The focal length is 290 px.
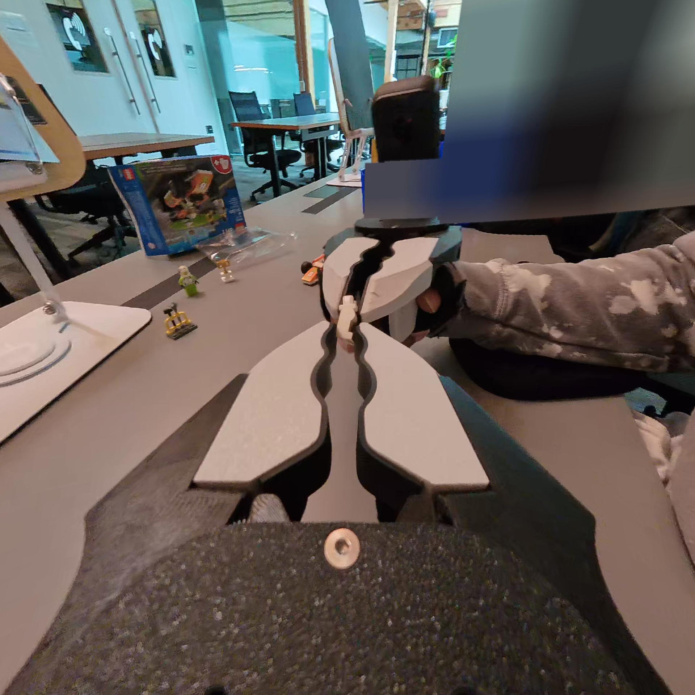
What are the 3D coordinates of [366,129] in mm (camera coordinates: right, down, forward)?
(64, -754, 1007)

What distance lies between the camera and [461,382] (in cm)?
30.1

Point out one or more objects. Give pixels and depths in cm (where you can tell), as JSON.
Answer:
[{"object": "green minifigure", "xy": [188, 281], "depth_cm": 41.9}, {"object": "crinkled clear bag", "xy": [248, 240]}, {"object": "orange car", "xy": [314, 270], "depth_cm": 46.1}, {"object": "yellow barrier build", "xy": [176, 323], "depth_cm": 37.4}, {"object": "smooth grey table", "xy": [158, 413], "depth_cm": 26.8}, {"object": "blue lego box", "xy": [180, 205], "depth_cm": 50.7}]

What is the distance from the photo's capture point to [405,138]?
20.0cm

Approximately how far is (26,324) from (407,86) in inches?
19.40

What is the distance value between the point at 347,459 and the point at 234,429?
0.177m

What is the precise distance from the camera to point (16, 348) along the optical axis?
1.046 ft

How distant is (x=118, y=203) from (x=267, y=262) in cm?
216.1

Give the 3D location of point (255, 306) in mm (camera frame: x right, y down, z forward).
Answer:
(-128, -57, 407)

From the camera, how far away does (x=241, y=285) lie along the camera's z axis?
0.457 metres

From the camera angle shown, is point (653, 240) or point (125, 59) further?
point (125, 59)

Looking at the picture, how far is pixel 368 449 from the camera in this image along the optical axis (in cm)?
7.1

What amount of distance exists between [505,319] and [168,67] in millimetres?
6538

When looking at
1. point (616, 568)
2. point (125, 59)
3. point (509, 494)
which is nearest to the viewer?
point (509, 494)

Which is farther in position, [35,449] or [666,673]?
[35,449]

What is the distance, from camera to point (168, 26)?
428.4 centimetres

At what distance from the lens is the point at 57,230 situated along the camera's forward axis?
8.823 feet

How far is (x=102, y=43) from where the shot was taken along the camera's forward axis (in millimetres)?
3625
